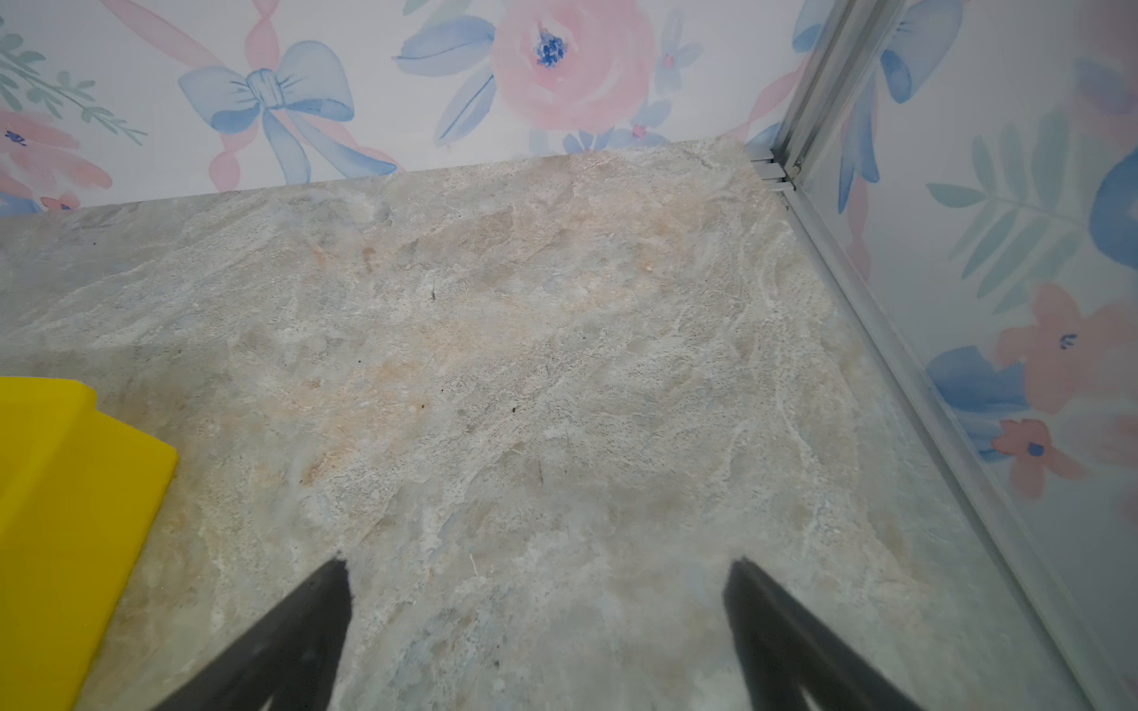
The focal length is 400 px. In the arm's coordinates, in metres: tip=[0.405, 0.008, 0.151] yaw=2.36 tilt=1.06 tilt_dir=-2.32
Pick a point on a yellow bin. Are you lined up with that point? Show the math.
Yellow bin: at (85, 472)
Spot straight below the gripper: (549, 614)
Offset right in the picture ≈ -0.233 m
Offset up in the picture ≈ 0.056 m
Picture right, in the arm's axes = (cos(yaw), sin(yaw)) = (cos(2.36), sin(2.36)) = (-0.710, 0.704)
Picture up, in the arm's axes = (-sin(yaw), cos(yaw)) = (-0.704, -0.710)
Move = offset right × picture right + offset up × picture up = -0.233 × (-0.710, 0.704) + 0.056 × (-0.704, -0.710) = (0.126, -0.204) m
Target = tip + move = (0.405, 0.008) + (0.126, -0.204) = (0.531, -0.196) m
Distance to move = √(0.126² + (-0.204)²) = 0.240 m
Lined up (within 0.02 m)? 0.240 ≥ 0.02, so no
